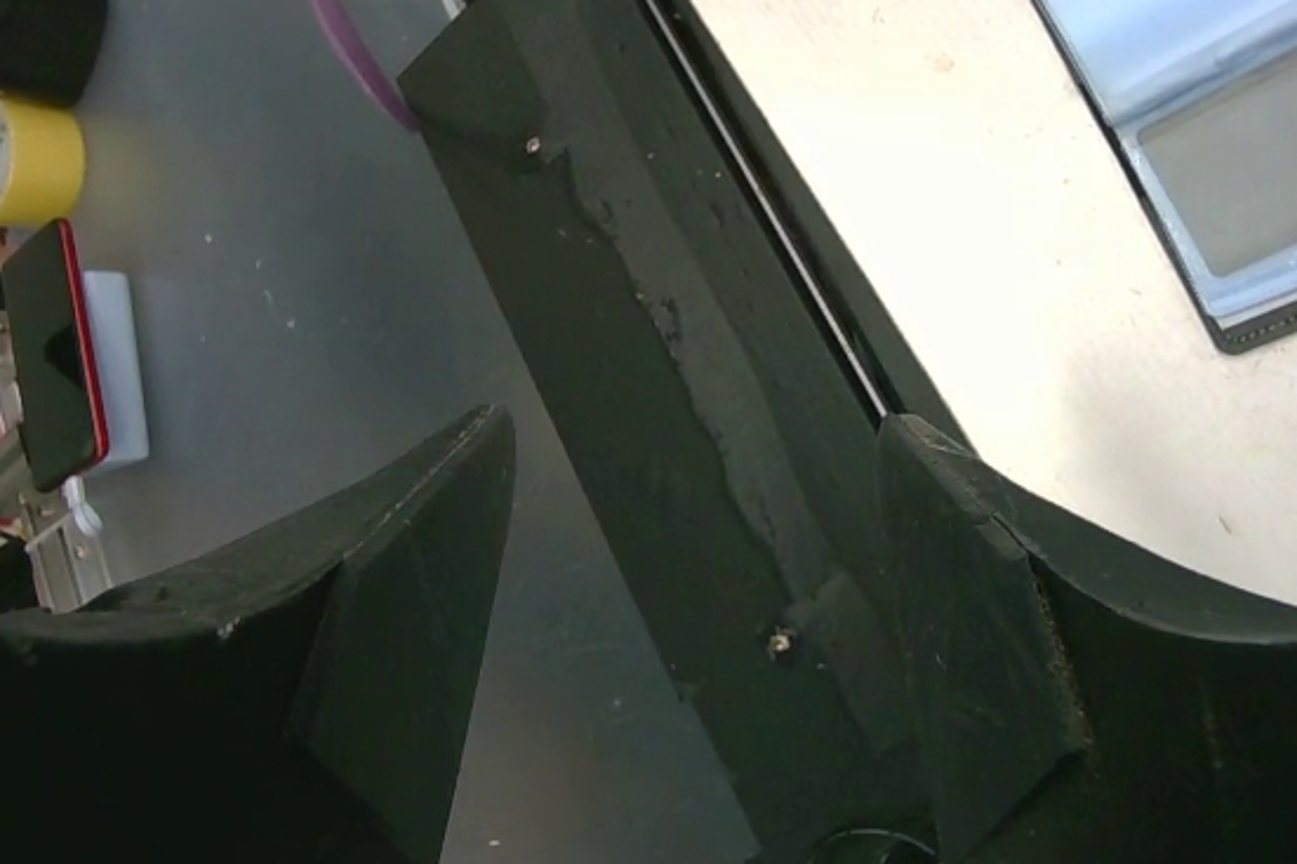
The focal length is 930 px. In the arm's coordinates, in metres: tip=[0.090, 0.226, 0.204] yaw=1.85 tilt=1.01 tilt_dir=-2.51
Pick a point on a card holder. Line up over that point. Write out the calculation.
Card holder: at (1251, 8)
Spot straight below the gripper: (985, 390)
Error right in the picture ≈ 0.086 m
Error up in the picture ≈ 0.122 m
Picture right, in the arm's axes = (cos(yaw), sin(yaw)) = (cos(1.85), sin(1.85)) = (-0.276, 0.961)
Picture up, in the arm's axes = (-sin(yaw), cos(yaw)) = (-0.961, -0.276)
Move = error right * picture right + error up * picture up = 0.086 * (-0.276, 0.961) + 0.122 * (-0.961, -0.276) = (-0.141, 0.049) m
New position = tip + move = (0.090, 0.226) + (-0.141, 0.049) = (-0.051, 0.275) m
Distance to move = sqrt((-0.141)^2 + 0.049^2) = 0.149 m
Already lined up (within 0.02 m)? 0.149 >= 0.02, so no
